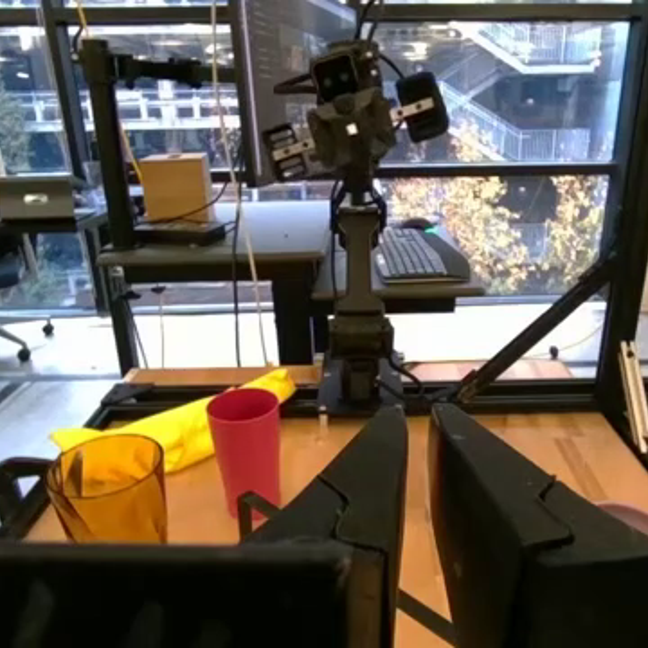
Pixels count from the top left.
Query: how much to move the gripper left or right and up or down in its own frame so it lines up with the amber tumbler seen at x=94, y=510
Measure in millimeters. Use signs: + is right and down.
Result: (-223, 232)
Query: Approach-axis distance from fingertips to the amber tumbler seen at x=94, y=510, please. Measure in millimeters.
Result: 281
